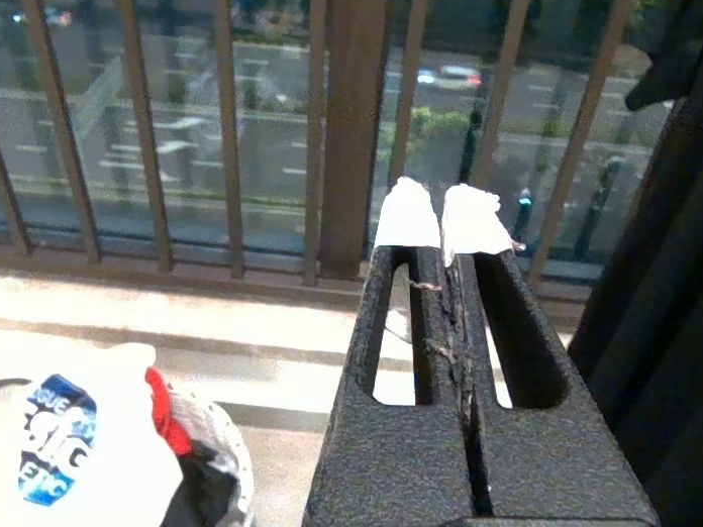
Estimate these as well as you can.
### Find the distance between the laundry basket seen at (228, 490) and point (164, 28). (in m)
Around 0.612 m, point to point.

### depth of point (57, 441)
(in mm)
774 mm.

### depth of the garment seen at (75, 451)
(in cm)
I'd say 77.2 cm.

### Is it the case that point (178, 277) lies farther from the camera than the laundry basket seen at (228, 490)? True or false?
True.

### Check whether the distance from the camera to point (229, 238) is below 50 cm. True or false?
False.

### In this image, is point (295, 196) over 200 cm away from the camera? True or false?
False.

